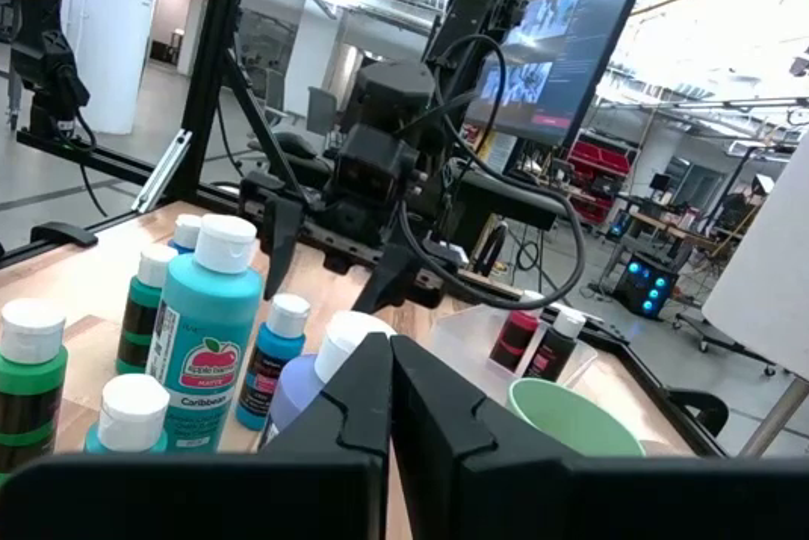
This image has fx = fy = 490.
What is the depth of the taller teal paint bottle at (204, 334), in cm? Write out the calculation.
Actual size ≈ 4.6 cm
Endpoints: (156, 323), (246, 344)
Size in pixels = √((246 − 156)² + (344 − 323)²) = 92 px
Depth = focal length × actual size ÷ size in pixels = 490 × 4.6 ÷ 92 = 24.5 cm
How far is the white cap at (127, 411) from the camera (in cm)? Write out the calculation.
Actual size ≈ 2.4 cm
Endpoints: (101, 409), (163, 416)
Size in pixels = √((163 − 101)² + (416 − 409)²) = 62 px
Depth = focal length × actual size ÷ size in pixels = 490 × 2.4 ÷ 62 = 19.0 cm
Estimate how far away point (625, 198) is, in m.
4.443
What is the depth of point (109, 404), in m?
0.198
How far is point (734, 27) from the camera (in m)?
4.075
